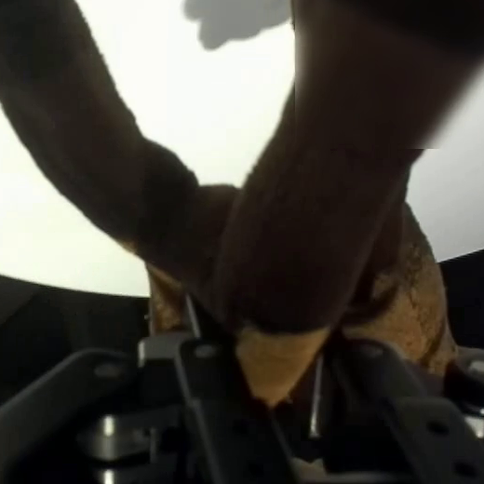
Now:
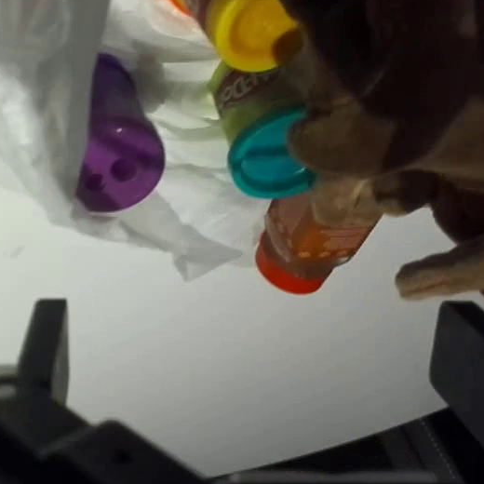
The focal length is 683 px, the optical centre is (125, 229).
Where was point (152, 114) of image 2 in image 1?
out of view
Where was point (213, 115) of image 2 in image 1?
out of view
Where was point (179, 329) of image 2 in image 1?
hidden
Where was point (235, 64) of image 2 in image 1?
out of view
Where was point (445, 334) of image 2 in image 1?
on the gripper
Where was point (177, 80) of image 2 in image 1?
out of view
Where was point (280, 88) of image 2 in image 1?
out of view
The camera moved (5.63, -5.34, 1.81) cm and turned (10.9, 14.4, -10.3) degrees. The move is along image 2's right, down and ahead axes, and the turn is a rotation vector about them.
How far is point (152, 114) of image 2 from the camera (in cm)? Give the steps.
Same point in image 1: out of view, so can't triangulate
Depth: about 31.6 cm
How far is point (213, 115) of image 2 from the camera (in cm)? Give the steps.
Same point in image 1: out of view, so can't triangulate
Depth: about 32.3 cm
